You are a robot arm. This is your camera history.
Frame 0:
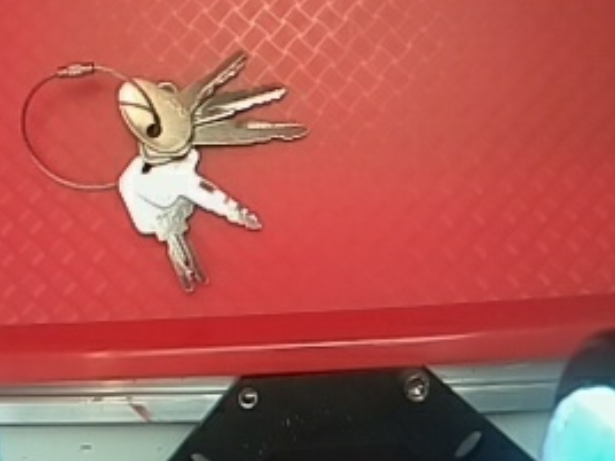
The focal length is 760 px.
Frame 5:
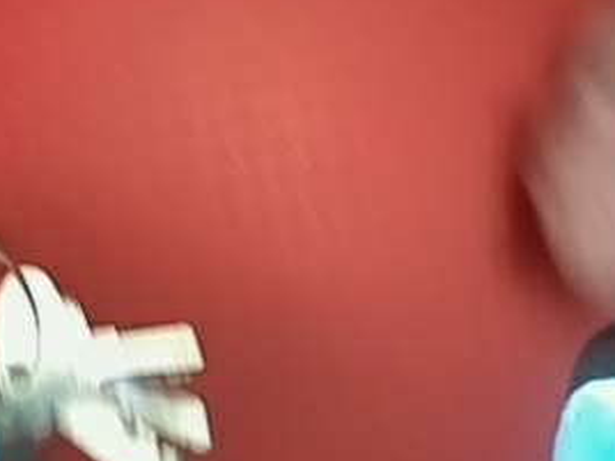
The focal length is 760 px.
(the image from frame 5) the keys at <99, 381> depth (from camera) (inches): 7.9
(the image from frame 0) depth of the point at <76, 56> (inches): 10.9
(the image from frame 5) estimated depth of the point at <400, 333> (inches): 8.5
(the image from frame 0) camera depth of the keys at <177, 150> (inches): 10.7
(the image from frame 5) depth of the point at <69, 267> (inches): 7.8
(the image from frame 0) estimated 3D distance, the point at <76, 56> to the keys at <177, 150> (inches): 2.1
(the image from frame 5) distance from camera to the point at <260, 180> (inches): 8.1
